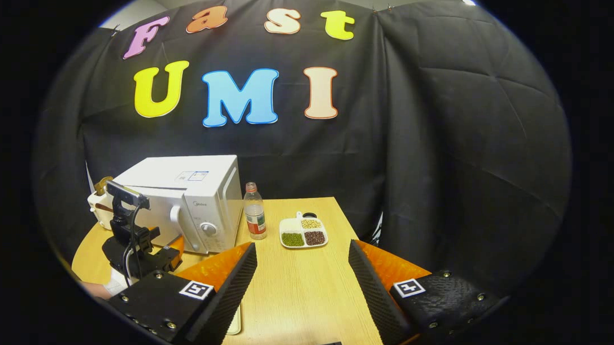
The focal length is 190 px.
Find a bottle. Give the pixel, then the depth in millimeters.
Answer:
(255, 211), 496 millimeters

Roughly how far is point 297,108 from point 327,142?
233 millimetres

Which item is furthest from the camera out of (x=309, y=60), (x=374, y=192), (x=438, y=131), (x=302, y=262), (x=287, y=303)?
(x=374, y=192)

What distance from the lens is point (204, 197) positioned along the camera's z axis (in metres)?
0.356

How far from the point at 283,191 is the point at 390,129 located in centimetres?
61.8

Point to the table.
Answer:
(300, 290)

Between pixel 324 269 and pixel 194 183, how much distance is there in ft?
1.397

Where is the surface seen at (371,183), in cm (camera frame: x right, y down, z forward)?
(36.5, 7.3, 96.8)

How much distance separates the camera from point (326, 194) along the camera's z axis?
93.3 cm

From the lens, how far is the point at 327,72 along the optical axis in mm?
757

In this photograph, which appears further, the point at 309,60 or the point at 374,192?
the point at 374,192

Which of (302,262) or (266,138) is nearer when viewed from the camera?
(302,262)

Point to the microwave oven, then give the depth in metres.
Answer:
(187, 200), 0.349 metres

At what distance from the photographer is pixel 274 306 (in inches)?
11.94

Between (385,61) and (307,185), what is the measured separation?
879 mm

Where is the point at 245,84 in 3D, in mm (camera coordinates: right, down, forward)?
(-273, -451, 694)

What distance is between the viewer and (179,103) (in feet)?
2.069

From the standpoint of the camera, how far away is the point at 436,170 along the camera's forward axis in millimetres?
602

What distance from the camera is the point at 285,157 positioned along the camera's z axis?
83.6 centimetres

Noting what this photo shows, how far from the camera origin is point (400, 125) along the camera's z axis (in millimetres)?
721
